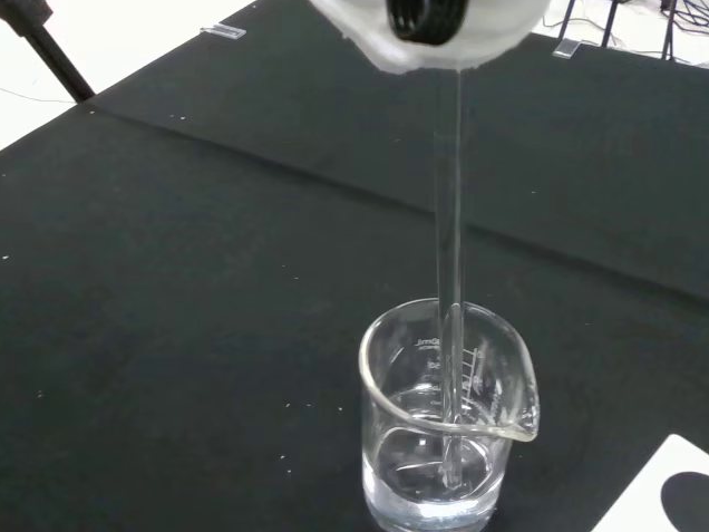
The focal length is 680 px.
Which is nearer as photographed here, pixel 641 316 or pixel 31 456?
pixel 31 456

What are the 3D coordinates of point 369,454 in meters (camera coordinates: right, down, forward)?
(0.006, 0.080, 0.289)

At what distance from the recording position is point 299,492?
33.0cm

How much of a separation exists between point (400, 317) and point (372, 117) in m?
0.337

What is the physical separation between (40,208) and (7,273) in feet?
0.226

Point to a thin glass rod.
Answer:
[448,221]

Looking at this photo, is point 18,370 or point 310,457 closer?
point 310,457

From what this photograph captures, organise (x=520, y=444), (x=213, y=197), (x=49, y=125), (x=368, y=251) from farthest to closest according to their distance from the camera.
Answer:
(x=49, y=125), (x=213, y=197), (x=368, y=251), (x=520, y=444)

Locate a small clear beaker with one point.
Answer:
(445,416)

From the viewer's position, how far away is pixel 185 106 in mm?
602

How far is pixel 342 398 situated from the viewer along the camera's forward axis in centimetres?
37.1

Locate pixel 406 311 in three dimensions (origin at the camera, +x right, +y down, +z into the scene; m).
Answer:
(0.022, 0.019, 0.289)

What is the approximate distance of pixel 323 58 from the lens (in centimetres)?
67.2

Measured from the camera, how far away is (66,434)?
13.95 inches

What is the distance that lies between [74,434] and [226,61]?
42.3 cm

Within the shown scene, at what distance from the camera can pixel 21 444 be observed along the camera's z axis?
0.350 m

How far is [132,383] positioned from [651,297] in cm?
31.6

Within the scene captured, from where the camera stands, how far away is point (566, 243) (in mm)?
466

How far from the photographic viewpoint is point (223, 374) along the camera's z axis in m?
0.383
